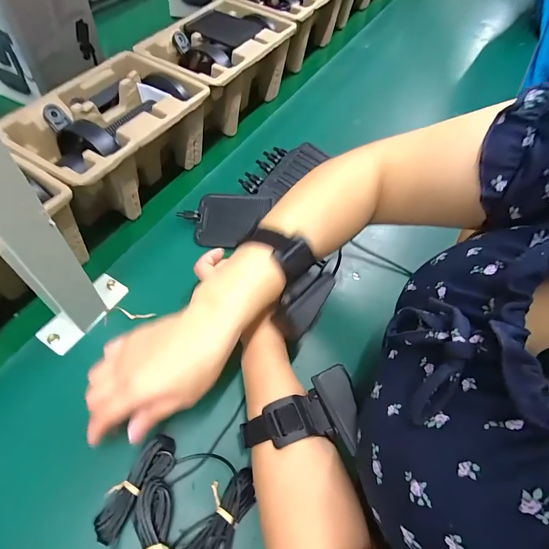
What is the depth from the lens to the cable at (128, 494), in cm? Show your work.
Edge pixels: (173, 439), (96, 535)
True size across the view ≈ 10.7 cm
Apparent size = √((173 - 96)² + (535 - 439)²) = 123 px
Focal length ≈ 340 px
Distance from the camera = focal length × true size / apparent size = 340 × 10.7 / 123 = 29.6 cm
